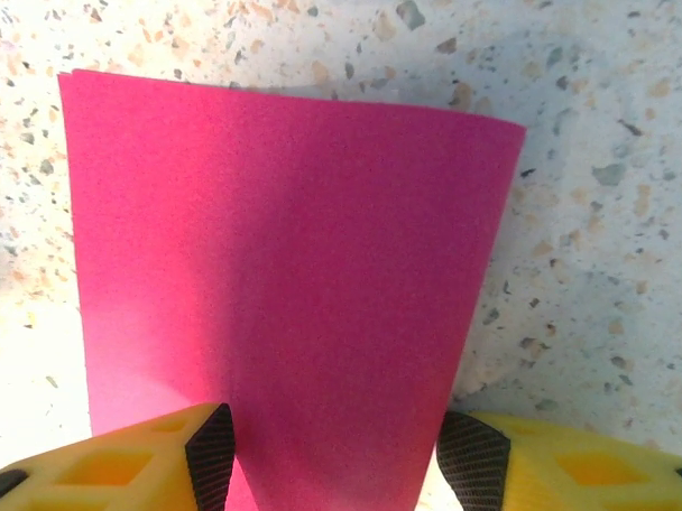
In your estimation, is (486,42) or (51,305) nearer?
(486,42)

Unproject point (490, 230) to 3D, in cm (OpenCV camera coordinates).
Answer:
(2.5, -0.4, 7.3)

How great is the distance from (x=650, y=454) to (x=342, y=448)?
0.176 ft

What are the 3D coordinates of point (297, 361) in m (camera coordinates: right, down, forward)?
(-0.009, 0.021, 0.088)

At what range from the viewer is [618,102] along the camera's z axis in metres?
0.066

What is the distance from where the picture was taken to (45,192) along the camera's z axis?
0.099m

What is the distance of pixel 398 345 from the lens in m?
0.080

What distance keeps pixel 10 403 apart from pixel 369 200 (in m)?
0.123

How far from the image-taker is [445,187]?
70 mm

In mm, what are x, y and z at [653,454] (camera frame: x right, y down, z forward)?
(48, 31, 66)

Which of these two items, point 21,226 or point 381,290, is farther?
point 21,226

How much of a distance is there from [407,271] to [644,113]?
0.043 m

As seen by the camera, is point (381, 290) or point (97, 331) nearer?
point (381, 290)

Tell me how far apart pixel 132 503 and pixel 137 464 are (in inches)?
0.60

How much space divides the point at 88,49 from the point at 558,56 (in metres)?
0.086

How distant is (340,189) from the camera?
0.076m

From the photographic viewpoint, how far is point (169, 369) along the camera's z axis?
10.3 centimetres

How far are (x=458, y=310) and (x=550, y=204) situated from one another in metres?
0.023

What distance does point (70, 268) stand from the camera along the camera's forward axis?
0.341 ft

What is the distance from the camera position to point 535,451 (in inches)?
2.67

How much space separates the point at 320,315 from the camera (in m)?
0.084
